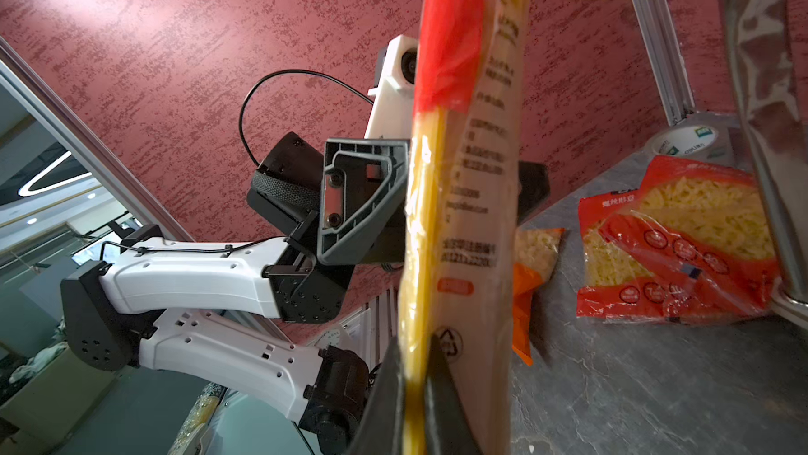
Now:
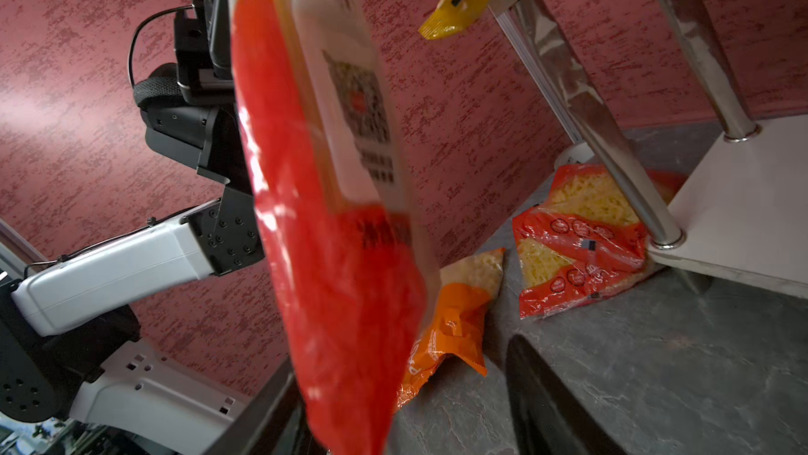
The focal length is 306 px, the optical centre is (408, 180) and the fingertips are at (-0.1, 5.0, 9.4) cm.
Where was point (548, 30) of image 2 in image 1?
[767, 5]
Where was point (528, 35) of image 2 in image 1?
[734, 8]
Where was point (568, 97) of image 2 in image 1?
[755, 106]
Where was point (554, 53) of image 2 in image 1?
[762, 41]
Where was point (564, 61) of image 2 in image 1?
[771, 54]
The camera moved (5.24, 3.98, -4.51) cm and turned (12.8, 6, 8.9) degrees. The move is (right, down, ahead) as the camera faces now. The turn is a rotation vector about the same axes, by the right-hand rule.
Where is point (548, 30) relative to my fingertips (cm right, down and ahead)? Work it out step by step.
In image 1: (767, 5)
Lens distortion: small
Without the rotation = (767, 5) rotated by (-12.8, -6, -8.9) degrees = (649, 59)
Parallax in x = 649 − 548 = 101 px
Pixels from centre = 649 − 408 = 241 px
Depth = (focal length × move right − pixels from centre × move ahead) / parallax = (306 × 5.24 − 241 × (-4.51)) / 101 = (1603.44 − (-1086.91)) / 101 = 2690.35 / 101 = 26.6 cm
Right of the camera ≈ 12.2 cm
Down from the camera ≈ -12.3 cm
Offset = (right, down, depth) − fingertips = (12.2, -12.3, 26.6) − (-0.1, 5.0, 9.4) = (12.3, -17.3, 17.2) cm
Would the fingertips close on that exact spot? no
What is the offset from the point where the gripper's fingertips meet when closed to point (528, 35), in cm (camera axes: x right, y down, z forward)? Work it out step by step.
In image 1: (734, 8)
Lens distortion: small
Without the rotation = (734, 8) rotated by (-12.8, -6, -8.9) degrees = (626, 63)
Parallax in x = 626 − 528 = 98 px
Pixels from centre = 626 − 408 = 218 px
Depth = (focal length × move right − pixels from centre × move ahead) / parallax = (306 × 5.24 − 218 × (-4.51)) / 98 = (1603.44 − (-983.18)) / 98 = 2586.62 / 98 = 26.4 cm
Right of the camera ≈ 10.3 cm
Down from the camera ≈ -11.7 cm
Offset = (right, down, depth) − fingertips = (10.3, -11.7, 26.4) − (-0.1, 5.0, 9.4) = (10.4, -16.7, 17.0) cm
Would the fingertips close on that exact spot? no
